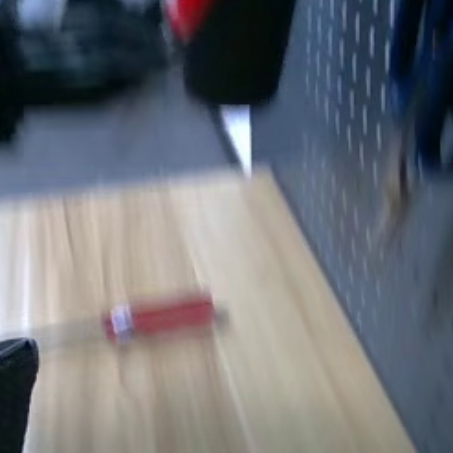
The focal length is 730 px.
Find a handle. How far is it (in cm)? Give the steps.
Pixel: (195, 310)
Endpoints: (103, 327), (213, 306)
Size in pixels = √((213 - 103)² + (327 - 306)²) = 112 px
Real size ≈ 8.6 cm
Depth = focal length × real size / size in pixels = 730 × 8.6 / 112 = 56.1 cm
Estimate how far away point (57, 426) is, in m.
0.48
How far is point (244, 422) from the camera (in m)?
0.47
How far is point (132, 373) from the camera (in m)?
0.52
